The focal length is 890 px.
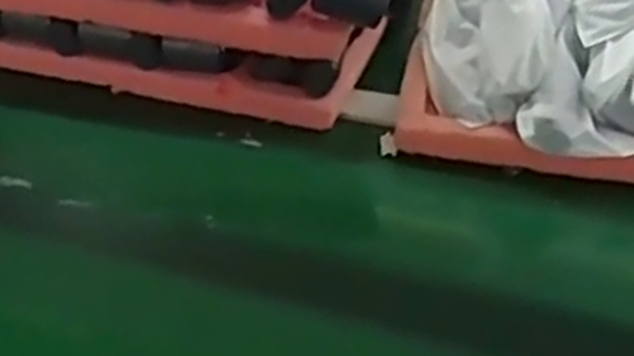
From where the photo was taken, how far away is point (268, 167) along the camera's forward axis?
81.9cm

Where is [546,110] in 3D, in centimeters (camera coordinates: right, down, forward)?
(16.4, -5.0, 69.8)

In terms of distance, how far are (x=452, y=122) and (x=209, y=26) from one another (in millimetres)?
216

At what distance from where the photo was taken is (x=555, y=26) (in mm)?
738

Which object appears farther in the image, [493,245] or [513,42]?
[493,245]

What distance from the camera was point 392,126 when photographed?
2.503 ft

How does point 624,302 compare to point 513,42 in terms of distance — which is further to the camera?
point 624,302

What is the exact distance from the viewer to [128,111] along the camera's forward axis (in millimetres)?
832

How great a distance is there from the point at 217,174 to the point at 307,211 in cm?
8.8

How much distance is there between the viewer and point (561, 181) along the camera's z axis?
0.76 m

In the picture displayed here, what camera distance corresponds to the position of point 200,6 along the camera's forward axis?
30.03 inches

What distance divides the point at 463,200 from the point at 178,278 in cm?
26.5

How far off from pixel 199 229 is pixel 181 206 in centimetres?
16.3

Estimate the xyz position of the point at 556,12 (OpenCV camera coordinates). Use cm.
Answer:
(18.3, -13.0, 74.3)

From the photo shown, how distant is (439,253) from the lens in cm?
82.3

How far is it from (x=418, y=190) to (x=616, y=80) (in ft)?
0.59

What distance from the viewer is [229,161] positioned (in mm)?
823

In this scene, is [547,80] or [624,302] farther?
[624,302]

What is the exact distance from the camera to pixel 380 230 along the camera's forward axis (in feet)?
2.70

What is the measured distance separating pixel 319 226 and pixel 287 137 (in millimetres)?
88

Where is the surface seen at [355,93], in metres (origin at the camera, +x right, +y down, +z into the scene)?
(0.032, -0.074, 0.802)
